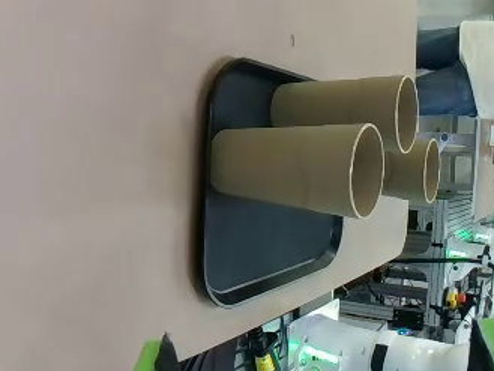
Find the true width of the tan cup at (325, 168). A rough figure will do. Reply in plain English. That'd be about 70 mm.
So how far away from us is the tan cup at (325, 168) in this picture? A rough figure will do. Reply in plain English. Roughly 458 mm from the viewpoint.
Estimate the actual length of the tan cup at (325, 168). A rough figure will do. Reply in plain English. Approximately 166 mm.
